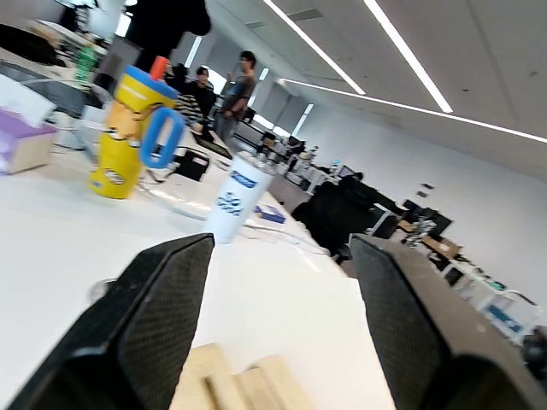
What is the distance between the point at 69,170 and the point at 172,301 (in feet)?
1.738

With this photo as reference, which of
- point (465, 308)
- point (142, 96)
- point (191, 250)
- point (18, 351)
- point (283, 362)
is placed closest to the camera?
point (465, 308)

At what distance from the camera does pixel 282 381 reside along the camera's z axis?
0.278m

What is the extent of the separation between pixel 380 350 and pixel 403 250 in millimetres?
29

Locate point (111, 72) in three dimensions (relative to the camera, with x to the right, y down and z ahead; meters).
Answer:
(-0.523, -0.471, 0.810)

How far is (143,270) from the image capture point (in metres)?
0.066

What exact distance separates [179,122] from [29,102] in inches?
8.44

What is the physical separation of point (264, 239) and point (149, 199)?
0.897 ft

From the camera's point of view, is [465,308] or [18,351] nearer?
[465,308]

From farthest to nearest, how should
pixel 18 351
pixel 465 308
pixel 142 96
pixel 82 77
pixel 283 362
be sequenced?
pixel 82 77 → pixel 142 96 → pixel 283 362 → pixel 18 351 → pixel 465 308

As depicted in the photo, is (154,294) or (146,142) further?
(146,142)

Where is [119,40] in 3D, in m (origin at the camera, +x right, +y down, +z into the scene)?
(-0.493, -0.564, 0.799)

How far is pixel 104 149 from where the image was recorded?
42.3 centimetres

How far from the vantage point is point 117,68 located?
31.08 inches

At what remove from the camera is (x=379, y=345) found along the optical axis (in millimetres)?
74

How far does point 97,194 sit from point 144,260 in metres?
0.463

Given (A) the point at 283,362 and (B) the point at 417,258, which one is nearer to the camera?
(B) the point at 417,258

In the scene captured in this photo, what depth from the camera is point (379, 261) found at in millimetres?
74

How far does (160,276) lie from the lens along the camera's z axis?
64mm

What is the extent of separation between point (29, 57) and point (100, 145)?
36.12 inches

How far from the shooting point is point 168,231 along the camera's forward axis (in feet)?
1.497

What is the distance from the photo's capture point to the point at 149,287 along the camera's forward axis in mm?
61

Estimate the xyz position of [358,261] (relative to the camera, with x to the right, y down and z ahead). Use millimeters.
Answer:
(28, 14, 91)
